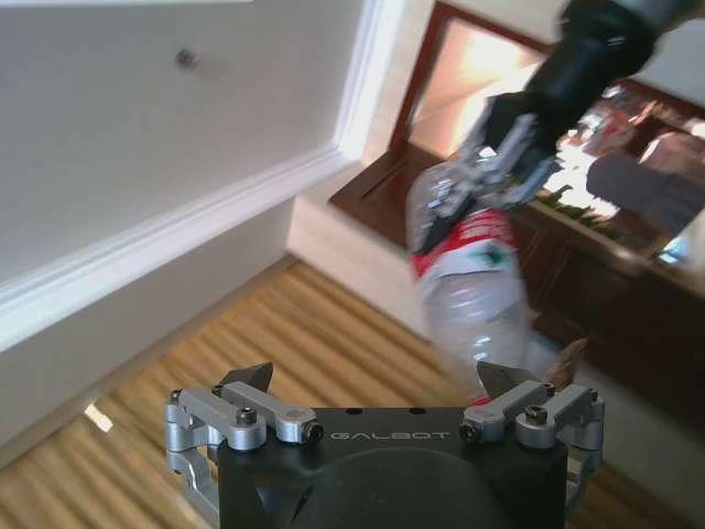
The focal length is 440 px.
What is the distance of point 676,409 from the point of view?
1.463 m

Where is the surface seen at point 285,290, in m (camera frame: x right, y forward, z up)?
(-0.339, 2.149, -0.099)

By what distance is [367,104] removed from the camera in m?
1.809

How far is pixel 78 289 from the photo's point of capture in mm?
1204

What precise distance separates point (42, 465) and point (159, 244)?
2.883ft

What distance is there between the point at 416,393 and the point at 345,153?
3.746 feet

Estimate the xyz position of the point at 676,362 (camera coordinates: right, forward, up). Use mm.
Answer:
(1089, 1452, -309)

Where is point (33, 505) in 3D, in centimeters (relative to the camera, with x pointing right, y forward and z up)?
(-104.8, 140.6, -76.7)

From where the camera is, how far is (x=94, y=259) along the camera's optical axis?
4.124ft

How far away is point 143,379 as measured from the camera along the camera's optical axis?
1731mm

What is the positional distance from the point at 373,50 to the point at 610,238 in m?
1.138

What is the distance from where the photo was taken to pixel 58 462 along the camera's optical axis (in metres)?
1.492

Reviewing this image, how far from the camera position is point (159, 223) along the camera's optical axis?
4.649 feet

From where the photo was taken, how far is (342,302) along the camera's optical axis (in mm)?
2157

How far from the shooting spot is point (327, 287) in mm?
2191
